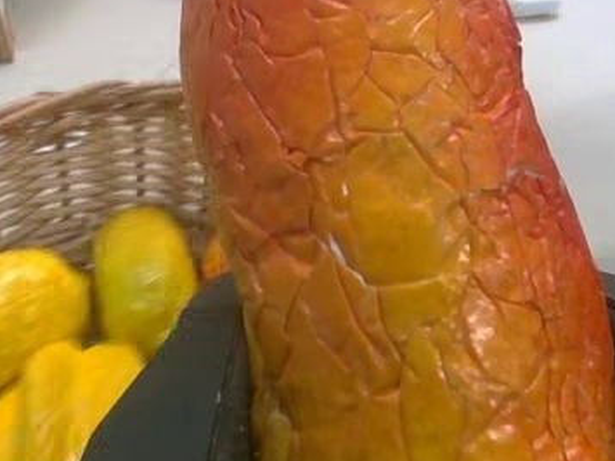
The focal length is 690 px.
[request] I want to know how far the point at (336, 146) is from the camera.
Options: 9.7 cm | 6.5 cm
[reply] 6.5 cm
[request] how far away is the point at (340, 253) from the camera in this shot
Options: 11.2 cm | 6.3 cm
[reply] 6.3 cm
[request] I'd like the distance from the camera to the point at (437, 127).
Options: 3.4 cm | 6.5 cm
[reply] 6.5 cm
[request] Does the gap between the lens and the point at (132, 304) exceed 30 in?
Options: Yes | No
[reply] No
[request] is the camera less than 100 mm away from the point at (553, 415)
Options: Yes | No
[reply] Yes
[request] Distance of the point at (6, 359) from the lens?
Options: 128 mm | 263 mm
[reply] 263 mm
